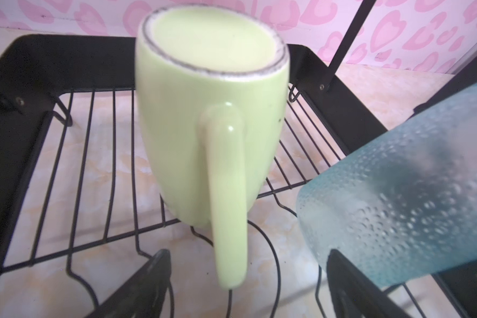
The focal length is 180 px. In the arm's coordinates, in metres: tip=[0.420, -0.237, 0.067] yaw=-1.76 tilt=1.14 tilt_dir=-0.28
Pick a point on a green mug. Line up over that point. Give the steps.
Green mug: at (213, 58)
Going straight down, the gripper lands at: (245, 261)
Error right in the image: about -0.025 m
Error up in the image: about 0.045 m
Image right, in the arm's axes = (cos(yaw), sin(yaw)) = (cos(-1.76), sin(-1.76)) = (-0.188, -0.982)
Image up, in the arm's axes = (-sin(yaw), cos(yaw)) = (0.982, -0.188)
Move = error right * image right + error up * image up = -0.025 * (-0.188, -0.982) + 0.045 * (0.982, -0.188) = (0.049, 0.016) m
New position = tip + move = (0.420, -0.237) + (0.049, 0.016) = (0.469, -0.221) m
Length of the move = sqrt(0.049^2 + 0.016^2) = 0.052 m
Lined up before moving (within 0.02 m)? 0.052 >= 0.02, so no
